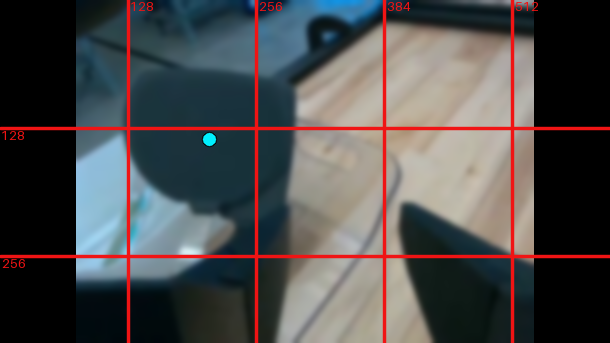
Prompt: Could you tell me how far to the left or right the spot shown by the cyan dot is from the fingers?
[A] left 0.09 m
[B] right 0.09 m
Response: A

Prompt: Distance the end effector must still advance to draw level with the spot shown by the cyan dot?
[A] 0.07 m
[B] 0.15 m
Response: B

